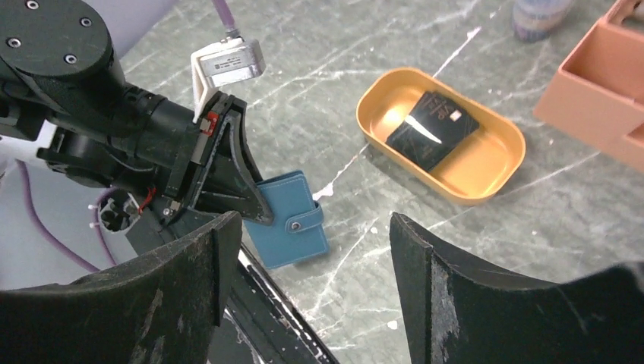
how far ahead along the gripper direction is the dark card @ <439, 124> 22 centimeters along the approach axis.
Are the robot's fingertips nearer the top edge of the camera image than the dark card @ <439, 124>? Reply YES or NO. NO.
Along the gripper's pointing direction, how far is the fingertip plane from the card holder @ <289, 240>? Roughly 10 centimeters ahead of the tips.
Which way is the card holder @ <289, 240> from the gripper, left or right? Going by the photo, left.
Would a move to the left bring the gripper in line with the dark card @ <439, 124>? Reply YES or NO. NO.
